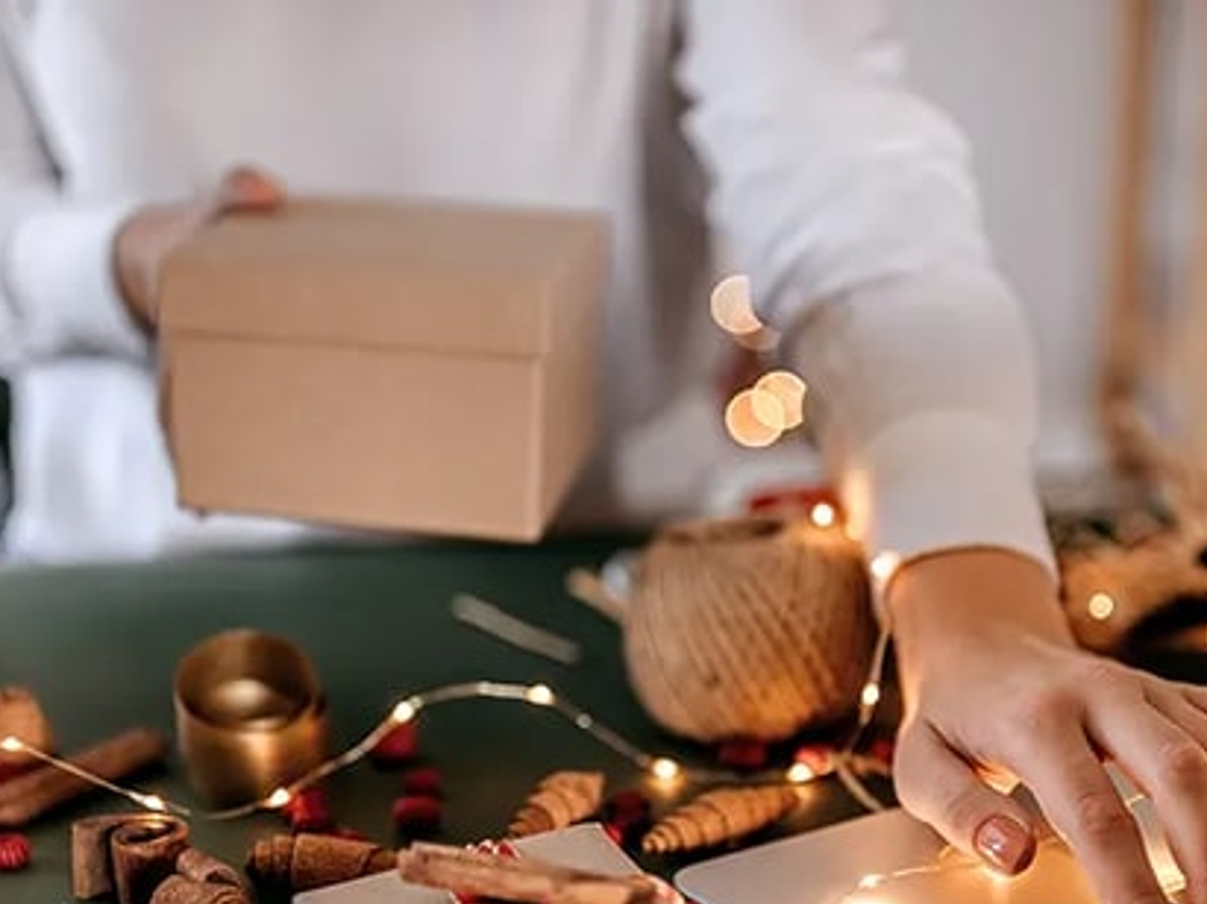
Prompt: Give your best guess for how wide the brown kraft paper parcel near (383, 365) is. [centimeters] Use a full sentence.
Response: Edge to edge, the brown kraft paper parcel near (383, 365) spans 17.8 cm.

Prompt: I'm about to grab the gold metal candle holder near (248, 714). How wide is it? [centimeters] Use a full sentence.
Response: From the image, the width of the gold metal candle holder near (248, 714) is estimated at 6.0 cm.

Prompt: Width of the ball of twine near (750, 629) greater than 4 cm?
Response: Yes.

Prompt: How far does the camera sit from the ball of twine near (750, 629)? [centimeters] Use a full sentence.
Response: The range from the camera to the ball of twine near (750, 629) is 122.5 cm.

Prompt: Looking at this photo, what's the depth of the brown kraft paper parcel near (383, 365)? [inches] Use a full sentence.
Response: Seen from the camera, the brown kraft paper parcel near (383, 365) lies at a depth of 48.8 in.

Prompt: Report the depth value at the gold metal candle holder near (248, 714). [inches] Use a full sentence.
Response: The estimated depth of the gold metal candle holder near (248, 714) from the camera is 48.1 in.

